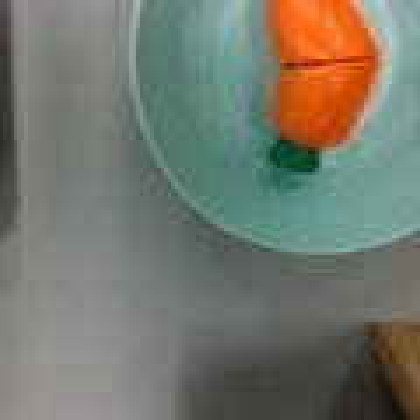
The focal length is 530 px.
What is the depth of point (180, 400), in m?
0.264
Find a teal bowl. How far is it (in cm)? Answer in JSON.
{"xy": [204, 71], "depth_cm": 20.5}
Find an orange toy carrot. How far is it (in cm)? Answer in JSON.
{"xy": [299, 29], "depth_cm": 18.2}
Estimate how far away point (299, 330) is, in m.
0.254
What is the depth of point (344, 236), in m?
0.193
